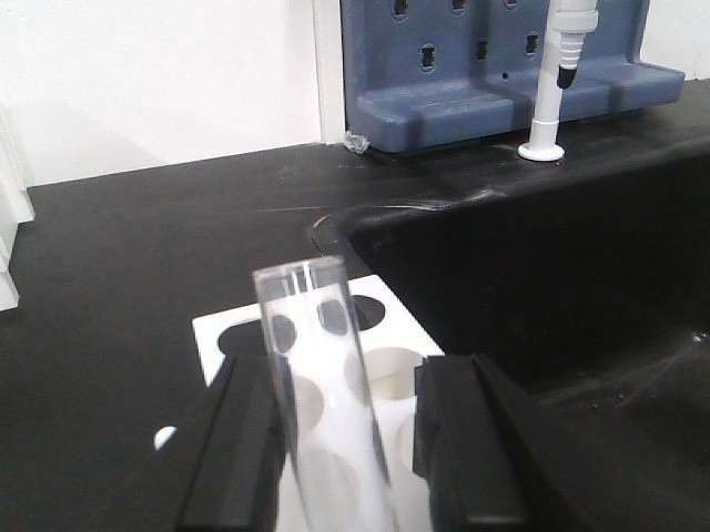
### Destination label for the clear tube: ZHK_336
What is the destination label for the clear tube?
ZHK_336

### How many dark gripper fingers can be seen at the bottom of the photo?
Two fingers

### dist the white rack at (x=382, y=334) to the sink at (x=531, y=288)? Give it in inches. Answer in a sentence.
The Euclidean distance from the white rack at (x=382, y=334) to the sink at (x=531, y=288) measures 16.4 inches.

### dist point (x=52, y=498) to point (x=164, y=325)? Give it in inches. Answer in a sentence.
From point (x=52, y=498) to point (x=164, y=325) it is 4.7 inches.

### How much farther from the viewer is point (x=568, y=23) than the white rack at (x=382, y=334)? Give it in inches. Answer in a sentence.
Point (x=568, y=23) sits deeper in the scene than the white rack at (x=382, y=334), by 6.3 inches.

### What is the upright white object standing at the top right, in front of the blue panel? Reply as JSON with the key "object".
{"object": "tap"}

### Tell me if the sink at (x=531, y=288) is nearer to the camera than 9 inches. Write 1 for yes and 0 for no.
0

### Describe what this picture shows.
A gripper holds a clear tube above a white rack with round holes on a black worktop, with a black sink, a white tap and a blue panel behind.

